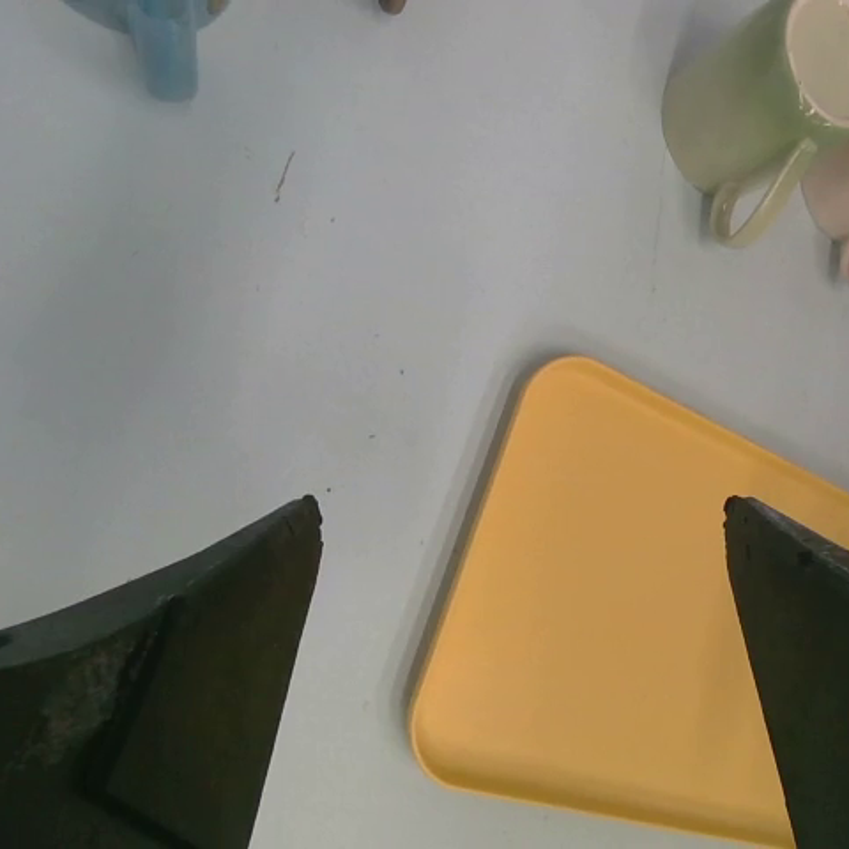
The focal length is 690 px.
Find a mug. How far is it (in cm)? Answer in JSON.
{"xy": [791, 84], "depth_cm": 33.4}
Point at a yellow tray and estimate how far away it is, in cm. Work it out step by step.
Position in the image: (586, 685)
Edges: (583, 809), (728, 433)
Apparent size = sqrt((728 - 583)**2 + (809 - 433)**2) = 403 px
Real size ~ 22.3 cm
Depth = focal length * real size / apparent size = 690 * 22.3 / 403 = 38.2 cm
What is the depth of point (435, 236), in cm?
33.8
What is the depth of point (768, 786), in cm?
42.0
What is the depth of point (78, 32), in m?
0.273
